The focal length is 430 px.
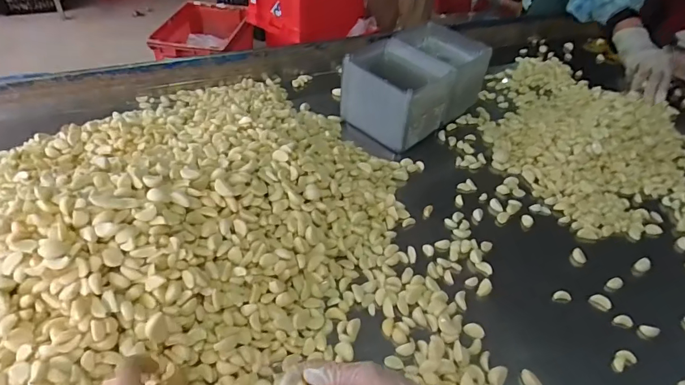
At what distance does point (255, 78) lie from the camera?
104.1cm

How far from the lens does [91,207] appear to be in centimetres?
49.8

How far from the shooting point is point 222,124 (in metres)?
0.725

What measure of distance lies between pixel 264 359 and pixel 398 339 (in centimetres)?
16.9

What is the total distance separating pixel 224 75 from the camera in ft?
3.222

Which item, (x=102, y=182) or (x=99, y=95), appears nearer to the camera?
(x=102, y=182)

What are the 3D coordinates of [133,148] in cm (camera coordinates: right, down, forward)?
(-34.4, -7.3, 70.8)

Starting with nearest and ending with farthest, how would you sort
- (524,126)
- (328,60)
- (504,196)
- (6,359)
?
(6,359)
(504,196)
(524,126)
(328,60)

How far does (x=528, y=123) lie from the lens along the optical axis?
91.0 cm

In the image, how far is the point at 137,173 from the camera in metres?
0.545

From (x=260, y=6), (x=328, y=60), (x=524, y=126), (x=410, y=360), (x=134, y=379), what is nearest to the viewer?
(x=134, y=379)

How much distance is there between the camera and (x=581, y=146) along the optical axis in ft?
2.747

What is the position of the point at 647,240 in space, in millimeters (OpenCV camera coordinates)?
(517, 81, 728)

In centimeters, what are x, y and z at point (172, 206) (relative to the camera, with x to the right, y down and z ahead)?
(-21.0, 1.8, 53.0)

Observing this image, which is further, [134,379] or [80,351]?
[80,351]

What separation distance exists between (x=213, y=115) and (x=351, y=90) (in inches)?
10.59

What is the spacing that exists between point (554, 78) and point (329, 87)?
1.972 feet

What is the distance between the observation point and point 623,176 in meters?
0.834

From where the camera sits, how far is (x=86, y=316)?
0.451 meters

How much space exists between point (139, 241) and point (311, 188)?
25.0 centimetres

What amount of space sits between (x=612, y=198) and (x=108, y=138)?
897 mm

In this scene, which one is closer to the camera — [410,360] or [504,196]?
[410,360]

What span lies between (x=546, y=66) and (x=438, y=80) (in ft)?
1.803
